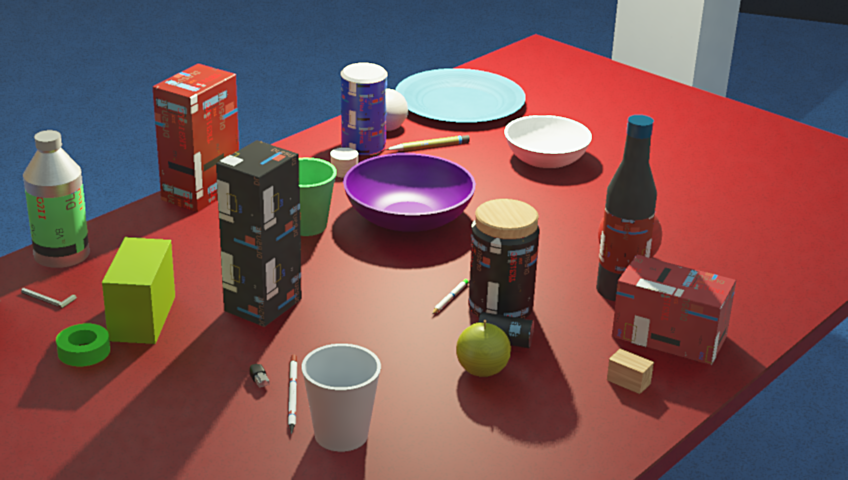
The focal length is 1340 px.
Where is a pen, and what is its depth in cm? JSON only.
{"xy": [450, 296], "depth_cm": 162.2}
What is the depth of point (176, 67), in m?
3.89
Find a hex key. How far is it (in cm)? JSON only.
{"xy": [49, 300], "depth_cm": 159.1}
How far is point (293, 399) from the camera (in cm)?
143.3
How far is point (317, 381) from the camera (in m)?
1.38
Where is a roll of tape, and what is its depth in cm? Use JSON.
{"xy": [84, 352], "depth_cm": 147.8}
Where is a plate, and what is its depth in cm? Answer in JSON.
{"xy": [461, 95], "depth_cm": 215.0}
